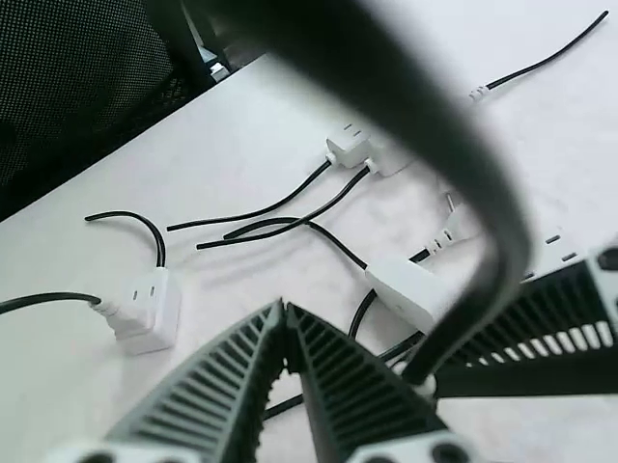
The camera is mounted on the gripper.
Q: Say which is nearer to the lens: the spot at 417,218 or the spot at 438,17.
A: When the spot at 417,218 and the spot at 438,17 are compared by distance to the camera, the closer is the spot at 417,218.
Q: Say which is nearer to the lens: the spot at 90,121 or the spot at 68,221.
A: When the spot at 90,121 and the spot at 68,221 are compared by distance to the camera, the closer is the spot at 68,221.
Q: What is the distance between the camera and the spot at 95,409 in inches? No need to be exact.
A: From where the picture was taken, the spot at 95,409 is about 9 inches away.
Q: Depth to the spot at 603,184, please. Measure in inches. No need to be exact.
A: The distance from the camera to the spot at 603,184 is 9 inches.
Q: Need depth of the spot at 375,341 from the camera. Measure in inches. No need to be exact.
A: From where the picture was taken, the spot at 375,341 is about 8 inches away.
Q: Measure the spot at 603,184 to the spot at 417,218, straight line. Measure in inches. No need to be exact.
A: The distance of the spot at 603,184 from the spot at 417,218 is about 4 inches.
